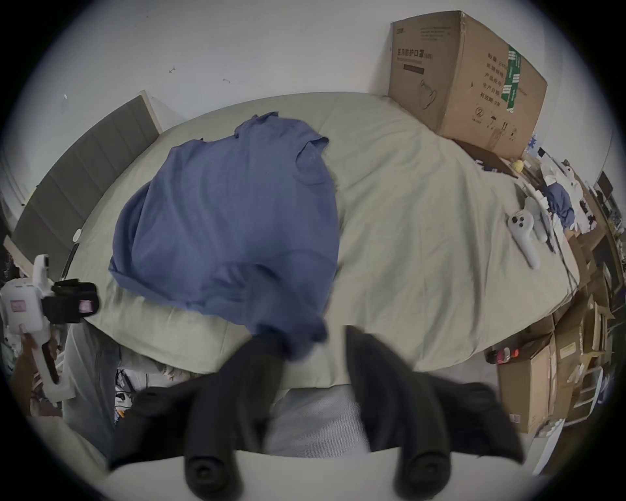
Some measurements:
What is the distance between the camera and the surface at x=302, y=98 in millimetres? Answer: 701 millimeters
Out of the surface at x=285, y=269 and the surface at x=218, y=232, which one is the farther away? Answer: the surface at x=218, y=232
Say the depth of the surface at x=354, y=132. Answer in millimetres. Answer: 422 millimeters
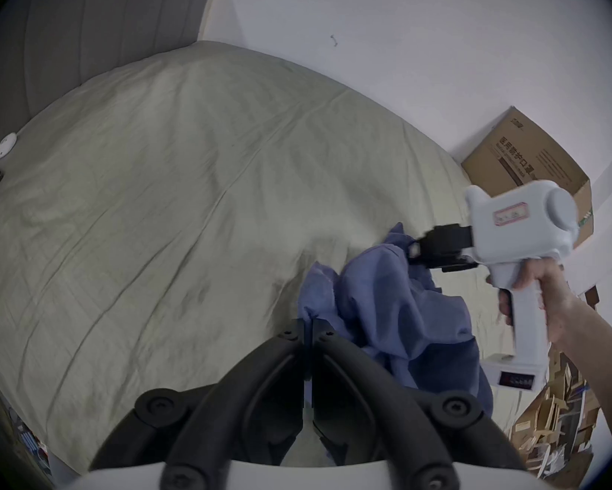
What is the distance between the camera and the surface at x=457, y=107 in millimetres? Answer: 709 millimeters
Out of the surface at x=223, y=284 and the surface at x=365, y=239, which one is the farther away? Answer: the surface at x=365, y=239
Say the depth of the surface at x=290, y=123. Answer in millimetres. Answer: 352 millimeters
